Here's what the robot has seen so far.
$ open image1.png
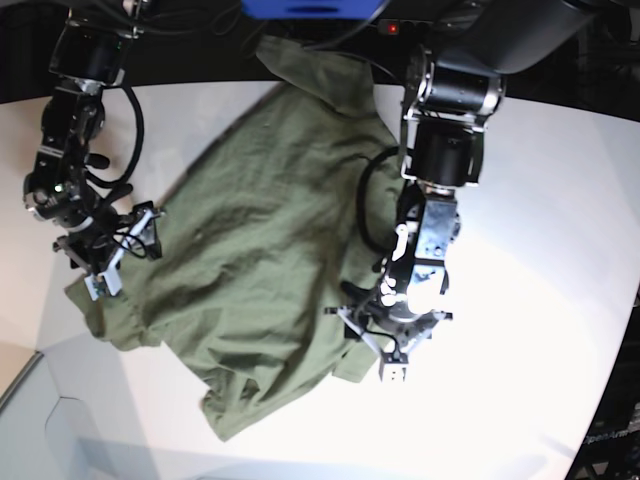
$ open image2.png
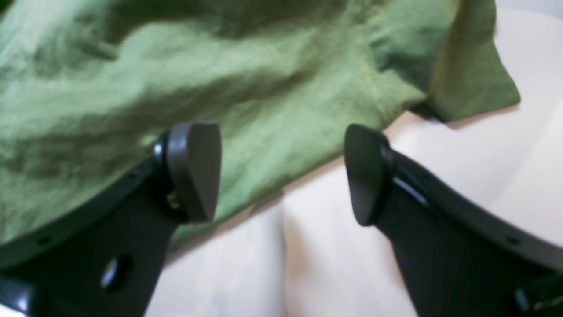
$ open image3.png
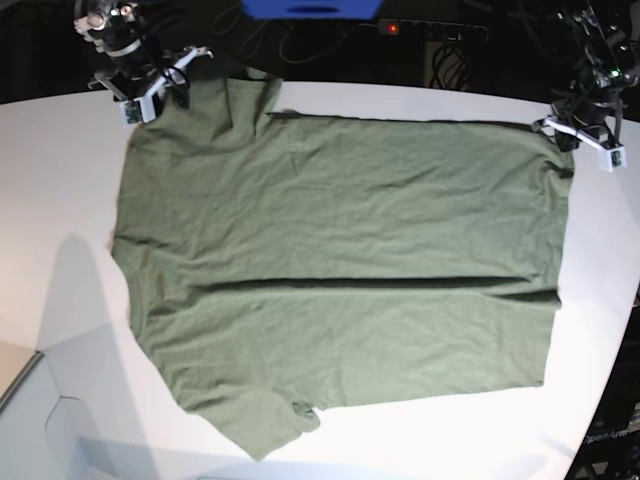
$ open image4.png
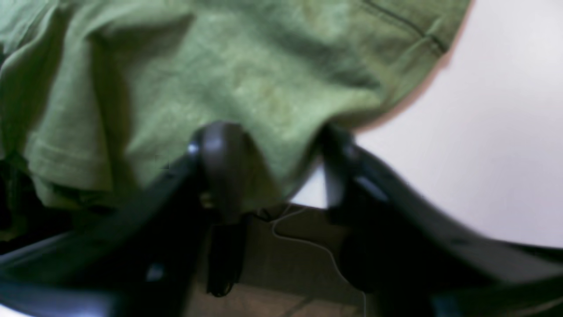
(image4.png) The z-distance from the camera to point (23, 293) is 39 mm.
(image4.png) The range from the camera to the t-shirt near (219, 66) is 124 mm.
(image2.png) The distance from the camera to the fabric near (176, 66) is 169 mm.
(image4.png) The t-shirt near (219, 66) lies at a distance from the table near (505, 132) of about 142 mm.
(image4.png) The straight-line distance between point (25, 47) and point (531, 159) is 241 mm.
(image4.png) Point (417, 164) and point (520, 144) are 47 mm apart.
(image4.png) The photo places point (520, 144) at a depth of 111 mm.
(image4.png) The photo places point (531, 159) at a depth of 111 mm.
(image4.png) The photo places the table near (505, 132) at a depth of 112 mm.
